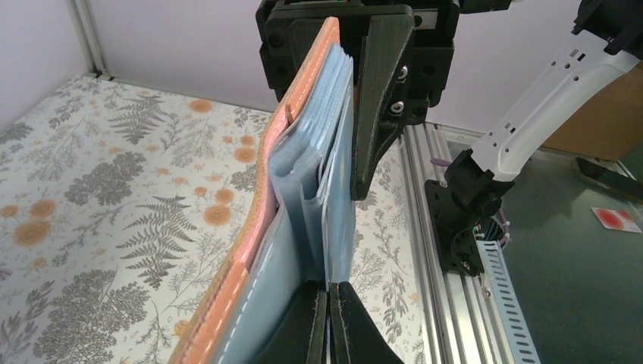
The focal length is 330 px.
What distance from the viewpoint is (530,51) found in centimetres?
67.9

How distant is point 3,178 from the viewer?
1.589ft

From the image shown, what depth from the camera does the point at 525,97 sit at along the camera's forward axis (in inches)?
16.82

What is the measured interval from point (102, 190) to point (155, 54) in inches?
14.57

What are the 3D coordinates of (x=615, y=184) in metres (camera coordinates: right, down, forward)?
(0.681, 0.008, 0.756)

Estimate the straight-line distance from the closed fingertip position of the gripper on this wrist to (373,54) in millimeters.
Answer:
102

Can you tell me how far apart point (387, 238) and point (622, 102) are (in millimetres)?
644

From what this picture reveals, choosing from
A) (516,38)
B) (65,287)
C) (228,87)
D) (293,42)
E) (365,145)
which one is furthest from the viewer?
(228,87)

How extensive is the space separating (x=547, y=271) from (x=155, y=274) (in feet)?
2.029

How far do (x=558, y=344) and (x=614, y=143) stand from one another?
60.4 cm

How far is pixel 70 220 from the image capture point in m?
0.459

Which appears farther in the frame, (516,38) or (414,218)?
(516,38)

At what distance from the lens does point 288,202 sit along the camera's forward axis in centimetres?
8.1

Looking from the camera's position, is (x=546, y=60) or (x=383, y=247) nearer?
(x=383, y=247)

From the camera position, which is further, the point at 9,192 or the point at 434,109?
the point at 434,109

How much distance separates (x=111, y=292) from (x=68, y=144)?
0.300 meters

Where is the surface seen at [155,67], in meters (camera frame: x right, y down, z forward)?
(-0.382, -0.260, 0.744)

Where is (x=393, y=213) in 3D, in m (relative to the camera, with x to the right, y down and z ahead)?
(0.127, 0.058, 0.588)

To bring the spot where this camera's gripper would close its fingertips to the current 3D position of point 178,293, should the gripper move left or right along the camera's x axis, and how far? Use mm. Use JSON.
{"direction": "left", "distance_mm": 188}

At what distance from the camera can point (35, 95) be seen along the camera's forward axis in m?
0.600

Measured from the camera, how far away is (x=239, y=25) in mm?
673

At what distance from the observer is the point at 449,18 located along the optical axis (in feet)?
0.526

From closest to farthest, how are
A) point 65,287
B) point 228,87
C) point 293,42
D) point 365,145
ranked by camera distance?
point 365,145
point 293,42
point 65,287
point 228,87

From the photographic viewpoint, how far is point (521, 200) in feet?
2.204

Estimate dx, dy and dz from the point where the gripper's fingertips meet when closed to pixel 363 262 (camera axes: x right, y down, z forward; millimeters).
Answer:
(61, 90, 410)

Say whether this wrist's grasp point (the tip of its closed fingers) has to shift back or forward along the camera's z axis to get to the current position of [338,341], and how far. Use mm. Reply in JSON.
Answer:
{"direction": "back", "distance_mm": 33}

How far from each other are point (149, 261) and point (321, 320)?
0.444m
